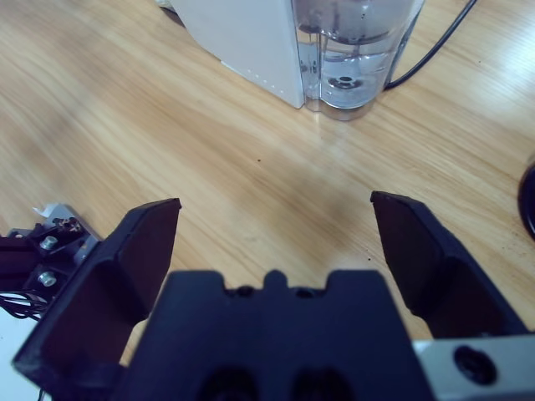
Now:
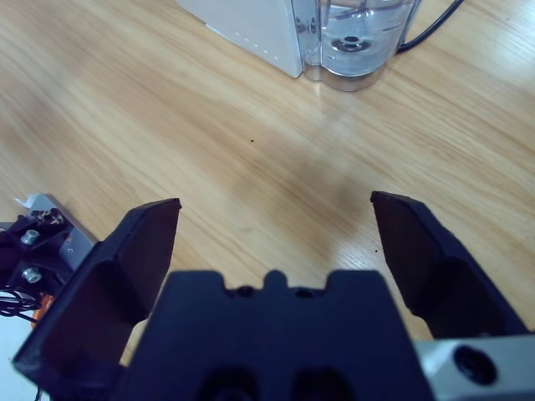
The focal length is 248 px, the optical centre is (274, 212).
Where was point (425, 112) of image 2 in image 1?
[409, 139]
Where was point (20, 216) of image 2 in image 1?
[37, 224]
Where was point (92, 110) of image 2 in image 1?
[114, 130]
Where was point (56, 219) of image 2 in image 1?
[74, 227]
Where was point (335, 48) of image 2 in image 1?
[332, 86]
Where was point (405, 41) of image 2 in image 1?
[391, 80]
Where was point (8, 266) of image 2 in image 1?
[26, 269]
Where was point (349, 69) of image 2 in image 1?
[343, 103]
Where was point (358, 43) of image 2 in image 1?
[351, 82]
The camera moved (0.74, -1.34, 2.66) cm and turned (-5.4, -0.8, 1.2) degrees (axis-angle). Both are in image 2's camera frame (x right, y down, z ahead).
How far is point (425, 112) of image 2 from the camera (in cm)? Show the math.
Same point in image 1: (409, 139)
Lens distortion: small
Corrected for the turn = (409, 139) rotated by (5.4, 0.8, -1.2) degrees = (416, 109)
Parallax in x = 416 - 425 = -9 px, too small to triangulate
Estimated depth ≈ 22.2 cm
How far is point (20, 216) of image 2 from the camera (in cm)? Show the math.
Same point in image 1: (37, 224)
Lens distortion: too large to triangulate
Estimated depth ≈ 29.6 cm
